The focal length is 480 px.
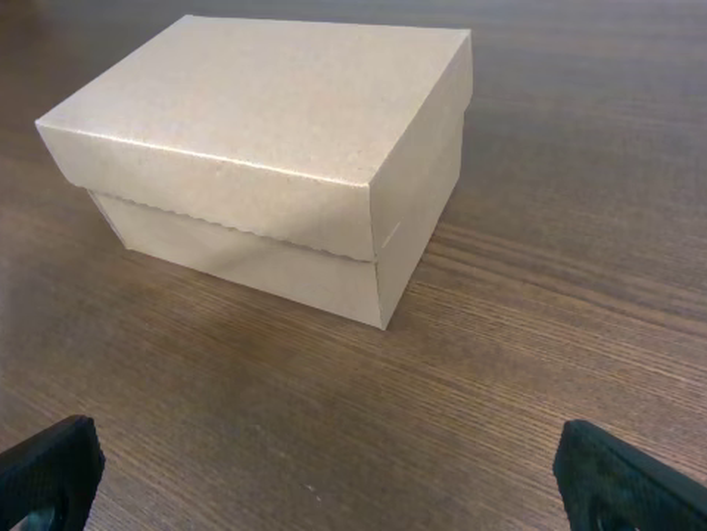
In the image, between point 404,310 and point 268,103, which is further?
point 404,310

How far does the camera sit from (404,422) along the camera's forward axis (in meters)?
0.226

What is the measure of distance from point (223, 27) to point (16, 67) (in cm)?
43.9

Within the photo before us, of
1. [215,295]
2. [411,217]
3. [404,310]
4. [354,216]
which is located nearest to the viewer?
[354,216]

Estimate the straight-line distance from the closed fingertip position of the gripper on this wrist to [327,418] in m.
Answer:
0.142

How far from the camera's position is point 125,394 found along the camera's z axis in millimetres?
251

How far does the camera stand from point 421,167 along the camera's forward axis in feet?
0.766

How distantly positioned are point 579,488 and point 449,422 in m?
0.138

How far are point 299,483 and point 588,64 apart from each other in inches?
15.78

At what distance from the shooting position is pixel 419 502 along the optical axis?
20.2 cm

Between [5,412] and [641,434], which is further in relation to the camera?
[5,412]

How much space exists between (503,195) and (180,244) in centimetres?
20.8

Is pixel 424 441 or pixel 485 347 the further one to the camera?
pixel 485 347

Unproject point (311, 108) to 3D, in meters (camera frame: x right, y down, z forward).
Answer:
(-0.020, -0.074, 0.224)

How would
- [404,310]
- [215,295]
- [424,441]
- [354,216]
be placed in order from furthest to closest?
[215,295] > [404,310] > [424,441] > [354,216]

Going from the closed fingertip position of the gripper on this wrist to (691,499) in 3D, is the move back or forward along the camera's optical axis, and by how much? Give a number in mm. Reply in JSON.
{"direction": "back", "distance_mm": 30}

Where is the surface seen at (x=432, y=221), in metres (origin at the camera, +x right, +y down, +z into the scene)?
(0.047, -0.026, 0.291)

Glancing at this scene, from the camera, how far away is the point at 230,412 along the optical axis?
0.238 metres

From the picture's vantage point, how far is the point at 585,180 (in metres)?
0.318

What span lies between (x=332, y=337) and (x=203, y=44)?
0.642 ft

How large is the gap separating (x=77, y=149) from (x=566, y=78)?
369 mm

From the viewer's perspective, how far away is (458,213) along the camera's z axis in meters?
0.312

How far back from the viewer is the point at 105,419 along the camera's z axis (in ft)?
0.795

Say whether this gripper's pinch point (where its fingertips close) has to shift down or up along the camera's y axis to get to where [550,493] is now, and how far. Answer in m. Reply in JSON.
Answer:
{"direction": "down", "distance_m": 0.059}

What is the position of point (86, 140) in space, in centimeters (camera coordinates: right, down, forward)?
(-13.8, -6.4, 23.9)

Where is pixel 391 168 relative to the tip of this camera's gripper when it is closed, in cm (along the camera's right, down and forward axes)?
(2.0, -7.4, 10.3)

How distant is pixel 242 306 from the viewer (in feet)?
0.925
